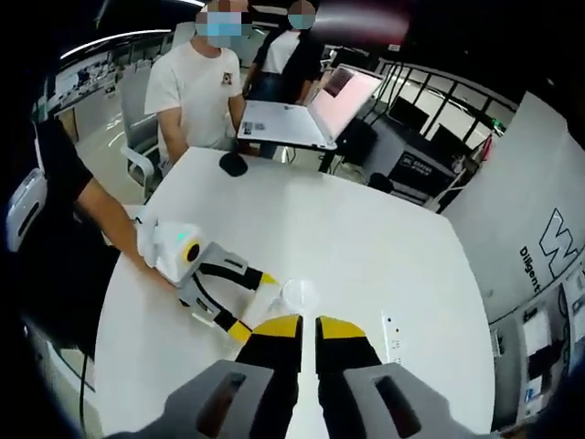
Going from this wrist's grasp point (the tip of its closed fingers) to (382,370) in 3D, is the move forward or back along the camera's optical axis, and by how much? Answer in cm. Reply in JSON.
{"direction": "back", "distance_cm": 8.0}

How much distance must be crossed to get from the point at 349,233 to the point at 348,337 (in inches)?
16.73

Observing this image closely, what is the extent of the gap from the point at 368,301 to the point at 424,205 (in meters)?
2.44

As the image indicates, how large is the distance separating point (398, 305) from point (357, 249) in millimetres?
175

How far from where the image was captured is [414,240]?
0.57 meters

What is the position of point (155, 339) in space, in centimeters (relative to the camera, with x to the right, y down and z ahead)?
(-23.6, 18.4, 20.2)

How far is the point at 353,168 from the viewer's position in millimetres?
2332

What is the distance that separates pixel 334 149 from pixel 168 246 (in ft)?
1.51

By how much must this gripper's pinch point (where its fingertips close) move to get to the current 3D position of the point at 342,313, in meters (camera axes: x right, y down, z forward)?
(0.068, 0.114, 0.215)

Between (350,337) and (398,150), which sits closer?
(350,337)

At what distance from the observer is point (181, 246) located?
0.17m

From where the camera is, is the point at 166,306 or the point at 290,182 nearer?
the point at 166,306

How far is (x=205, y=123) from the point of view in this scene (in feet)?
2.10

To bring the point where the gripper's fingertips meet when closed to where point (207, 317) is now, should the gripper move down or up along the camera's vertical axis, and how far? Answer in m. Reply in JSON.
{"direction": "down", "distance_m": 0.055}

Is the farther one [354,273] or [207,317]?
[354,273]

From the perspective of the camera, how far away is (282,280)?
1.156 feet

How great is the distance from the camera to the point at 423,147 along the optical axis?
1833 millimetres

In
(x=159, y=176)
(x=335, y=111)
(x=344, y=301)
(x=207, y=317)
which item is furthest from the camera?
(x=159, y=176)

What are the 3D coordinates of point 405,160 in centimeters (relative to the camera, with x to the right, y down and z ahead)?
(110.8, -70.2, 176.1)

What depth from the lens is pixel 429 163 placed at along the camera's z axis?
1742 millimetres

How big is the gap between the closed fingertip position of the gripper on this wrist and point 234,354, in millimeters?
218

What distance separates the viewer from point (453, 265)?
22.26 inches

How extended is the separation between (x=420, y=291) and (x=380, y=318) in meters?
0.18

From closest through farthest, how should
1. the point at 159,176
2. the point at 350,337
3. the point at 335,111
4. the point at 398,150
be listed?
the point at 350,337
the point at 335,111
the point at 159,176
the point at 398,150

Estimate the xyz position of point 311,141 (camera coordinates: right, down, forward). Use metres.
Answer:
(0.026, -0.229, 0.485)

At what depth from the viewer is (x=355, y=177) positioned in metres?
2.17

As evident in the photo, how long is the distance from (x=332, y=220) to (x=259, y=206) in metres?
0.19
